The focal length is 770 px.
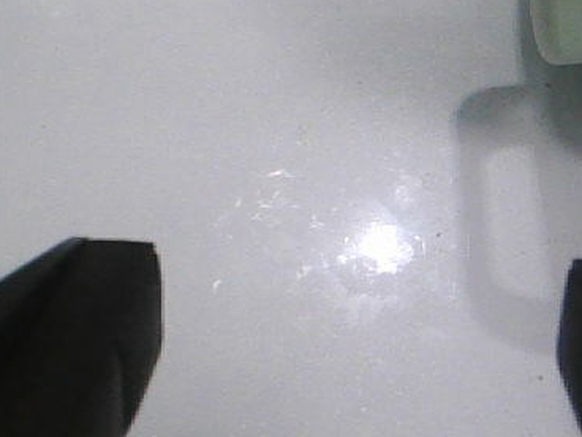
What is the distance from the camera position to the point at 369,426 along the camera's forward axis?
0.35 metres

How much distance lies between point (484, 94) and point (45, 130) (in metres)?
0.27

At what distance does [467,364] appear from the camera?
36.1 centimetres

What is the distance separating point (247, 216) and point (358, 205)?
6.0 centimetres

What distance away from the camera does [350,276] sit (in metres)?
0.40

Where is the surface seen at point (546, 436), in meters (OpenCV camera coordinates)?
(0.110, 0.093, 0.339)

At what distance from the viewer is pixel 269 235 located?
0.42 m

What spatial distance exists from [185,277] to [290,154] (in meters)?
0.09

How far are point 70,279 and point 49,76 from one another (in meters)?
0.44

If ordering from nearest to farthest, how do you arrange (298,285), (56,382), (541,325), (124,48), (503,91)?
(56,382), (541,325), (298,285), (503,91), (124,48)

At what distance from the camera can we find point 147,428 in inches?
14.68

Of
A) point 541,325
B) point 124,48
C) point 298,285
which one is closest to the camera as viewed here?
point 541,325

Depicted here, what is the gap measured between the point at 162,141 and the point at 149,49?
3.25 inches

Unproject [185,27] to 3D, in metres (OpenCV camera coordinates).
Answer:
(-0.071, -0.129, 0.524)

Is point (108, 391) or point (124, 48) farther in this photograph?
point (124, 48)

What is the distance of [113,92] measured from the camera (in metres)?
0.50

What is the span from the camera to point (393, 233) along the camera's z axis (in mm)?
406

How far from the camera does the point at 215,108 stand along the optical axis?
0.48m

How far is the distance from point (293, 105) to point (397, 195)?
0.09 m

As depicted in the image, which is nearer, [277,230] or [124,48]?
[277,230]

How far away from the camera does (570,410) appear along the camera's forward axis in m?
0.34

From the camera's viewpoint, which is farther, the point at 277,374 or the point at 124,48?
the point at 124,48

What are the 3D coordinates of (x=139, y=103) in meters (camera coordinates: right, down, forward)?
(-0.093, -0.071, 0.488)
